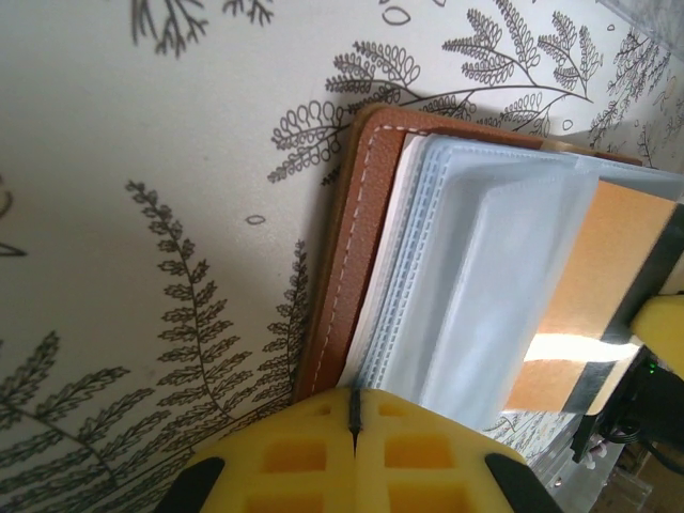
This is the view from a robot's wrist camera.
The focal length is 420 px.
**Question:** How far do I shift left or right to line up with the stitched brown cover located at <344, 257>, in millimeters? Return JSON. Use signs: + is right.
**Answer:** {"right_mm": -2}

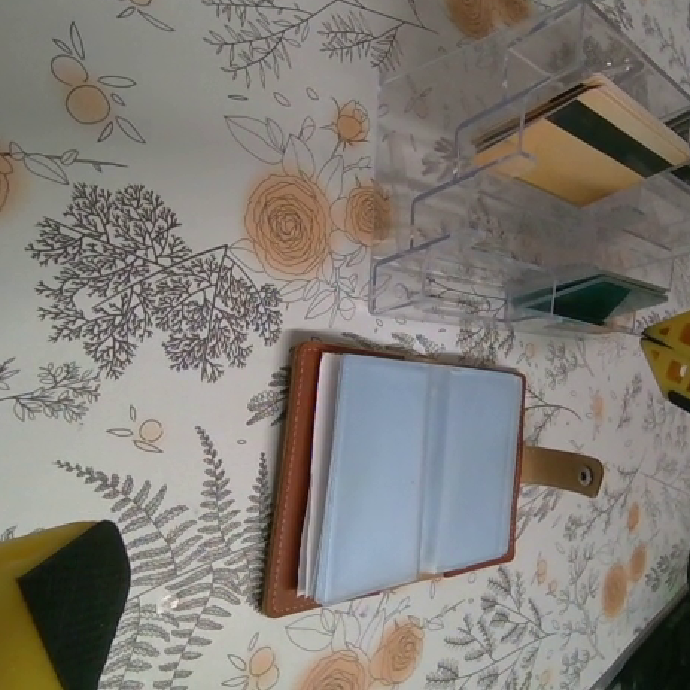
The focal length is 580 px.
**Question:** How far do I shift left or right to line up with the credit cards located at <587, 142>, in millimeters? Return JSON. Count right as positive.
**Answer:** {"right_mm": 72}

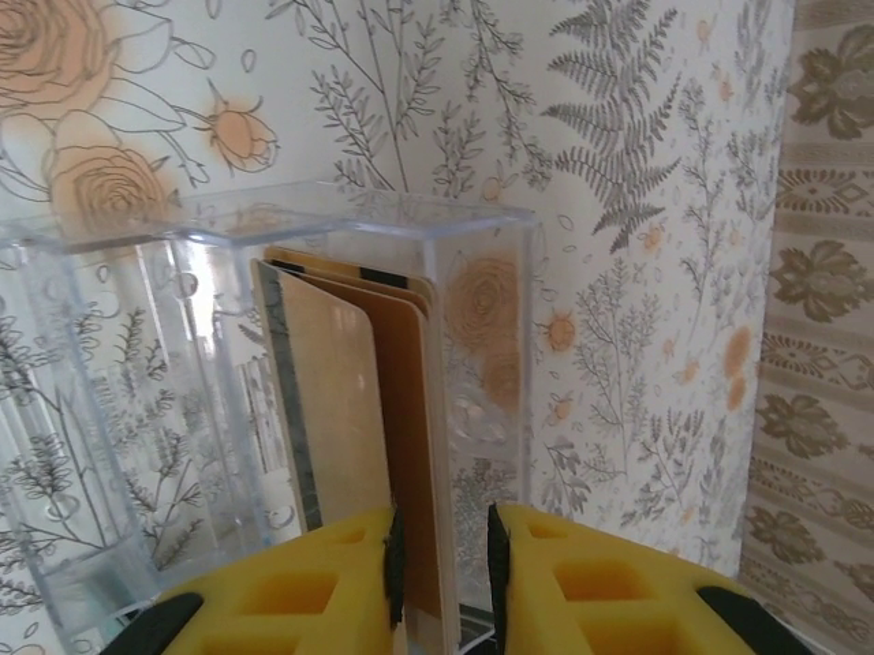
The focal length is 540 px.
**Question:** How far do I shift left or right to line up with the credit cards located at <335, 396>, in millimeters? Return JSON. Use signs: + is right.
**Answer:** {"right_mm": -22}

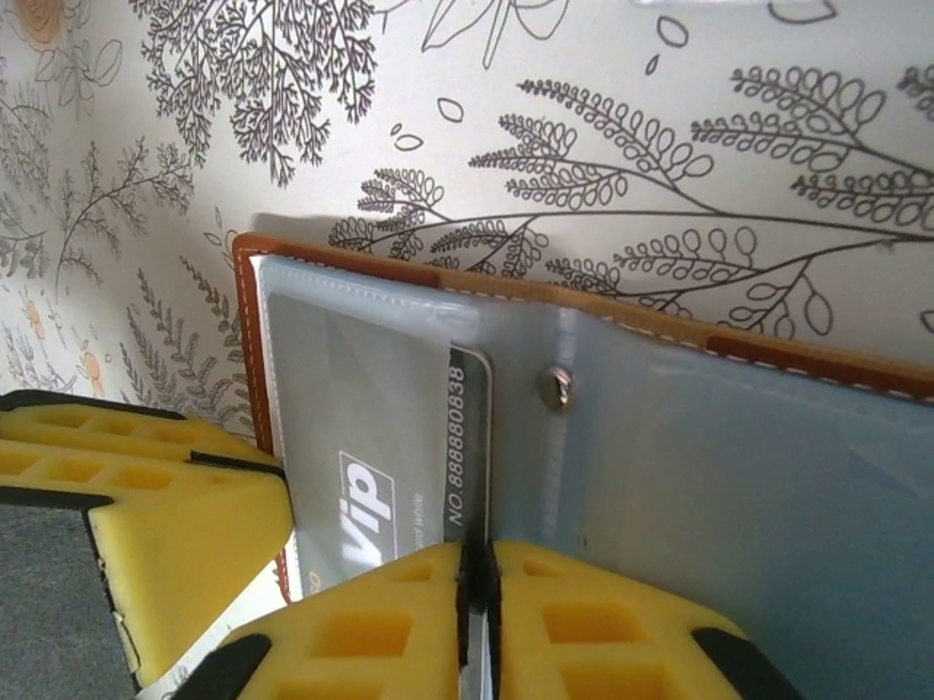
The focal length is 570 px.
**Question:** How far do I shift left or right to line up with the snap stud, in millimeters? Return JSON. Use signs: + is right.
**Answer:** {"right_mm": 11}

